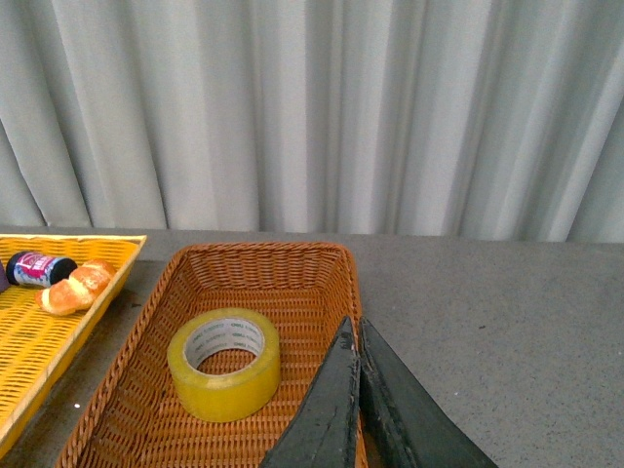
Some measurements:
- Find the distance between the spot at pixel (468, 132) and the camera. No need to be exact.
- 62 cm
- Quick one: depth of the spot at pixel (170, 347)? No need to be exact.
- 39 cm
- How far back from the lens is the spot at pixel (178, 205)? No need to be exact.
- 71 cm
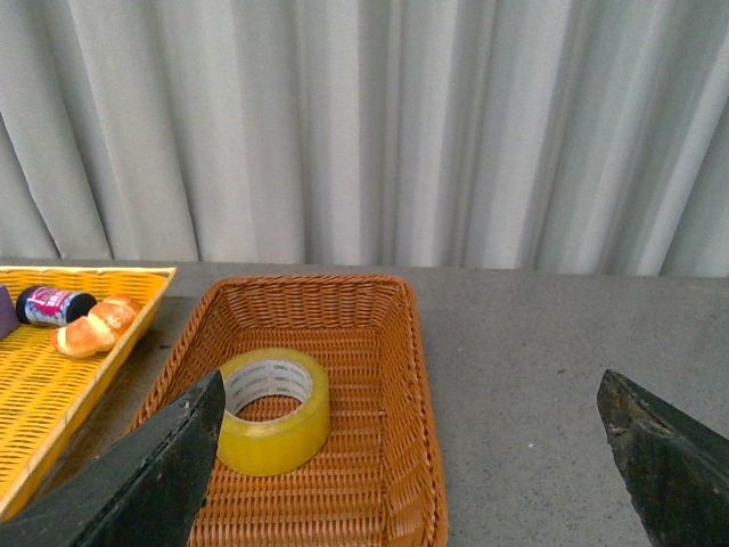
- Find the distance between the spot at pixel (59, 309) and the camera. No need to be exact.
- 54 cm
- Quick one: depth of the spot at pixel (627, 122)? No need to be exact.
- 60 cm
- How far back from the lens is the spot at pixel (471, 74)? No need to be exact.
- 61 cm
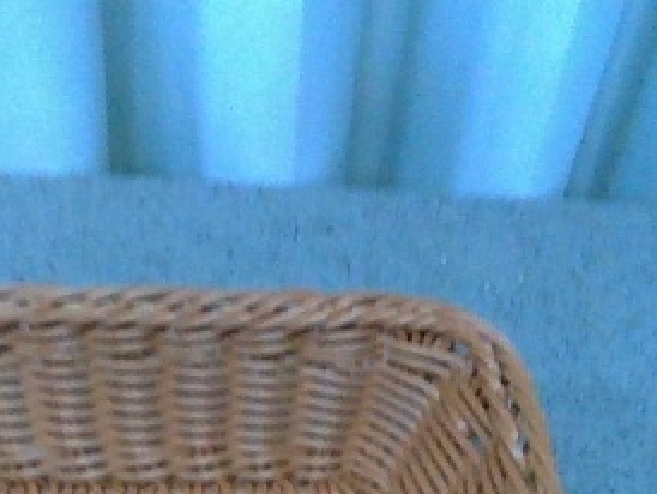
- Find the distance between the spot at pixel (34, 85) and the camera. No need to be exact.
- 43 cm
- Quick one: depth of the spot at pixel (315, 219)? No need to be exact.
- 43 cm
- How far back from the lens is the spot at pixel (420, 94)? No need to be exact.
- 47 cm
